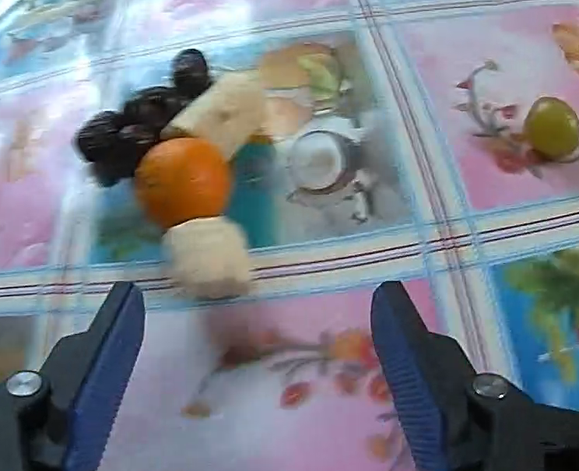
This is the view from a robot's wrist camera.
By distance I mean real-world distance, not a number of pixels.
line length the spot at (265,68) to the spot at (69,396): 19.3 centimeters
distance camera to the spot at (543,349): 14.2 centimeters
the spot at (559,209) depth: 16.7 centimeters
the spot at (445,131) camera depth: 19.4 centimeters
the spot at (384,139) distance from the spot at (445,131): 2.7 centimeters
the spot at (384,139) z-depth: 19.7 centimeters
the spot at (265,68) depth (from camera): 22.9 centimeters
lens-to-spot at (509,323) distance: 14.9 centimeters
